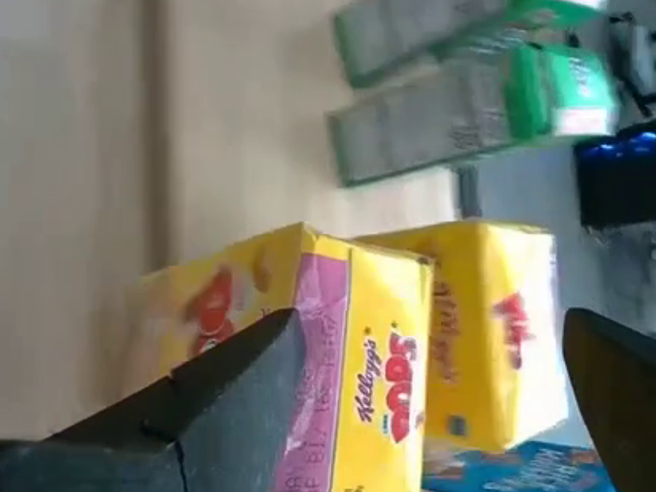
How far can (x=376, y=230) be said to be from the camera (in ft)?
0.926

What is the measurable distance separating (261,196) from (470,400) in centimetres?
13.3

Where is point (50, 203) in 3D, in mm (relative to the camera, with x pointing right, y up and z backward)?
(-114, 18, -227)

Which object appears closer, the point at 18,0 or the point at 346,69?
the point at 18,0

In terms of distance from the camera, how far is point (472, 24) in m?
0.211

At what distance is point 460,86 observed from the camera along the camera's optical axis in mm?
206

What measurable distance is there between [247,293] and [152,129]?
6.16 inches

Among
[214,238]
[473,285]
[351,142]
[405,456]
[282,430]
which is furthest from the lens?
[351,142]

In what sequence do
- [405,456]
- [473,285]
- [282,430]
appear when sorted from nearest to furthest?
[282,430] → [405,456] → [473,285]

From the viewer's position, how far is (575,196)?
2496 mm

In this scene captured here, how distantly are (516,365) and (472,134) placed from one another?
0.103 m

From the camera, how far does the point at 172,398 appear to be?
0.229 feet

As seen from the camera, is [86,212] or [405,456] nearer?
[405,456]

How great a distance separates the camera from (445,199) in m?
0.324

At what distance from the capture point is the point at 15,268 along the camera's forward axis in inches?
8.58

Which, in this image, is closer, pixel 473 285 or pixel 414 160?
pixel 473 285

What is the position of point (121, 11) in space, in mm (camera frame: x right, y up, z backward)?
(-96, 111, -254)

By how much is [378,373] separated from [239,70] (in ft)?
0.552

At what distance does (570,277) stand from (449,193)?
2.324 metres

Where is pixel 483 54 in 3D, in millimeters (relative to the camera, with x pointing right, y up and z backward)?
(61, 75, -196)

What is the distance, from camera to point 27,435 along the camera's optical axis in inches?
8.48

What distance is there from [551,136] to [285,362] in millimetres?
147

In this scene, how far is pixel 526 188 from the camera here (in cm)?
218.2
